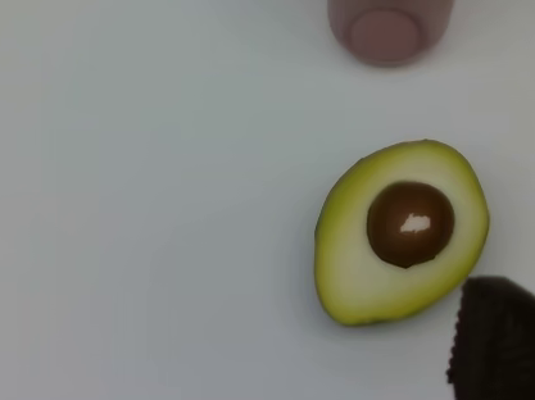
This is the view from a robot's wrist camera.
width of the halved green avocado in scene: 7.2 cm.
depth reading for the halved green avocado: 28.9 cm.
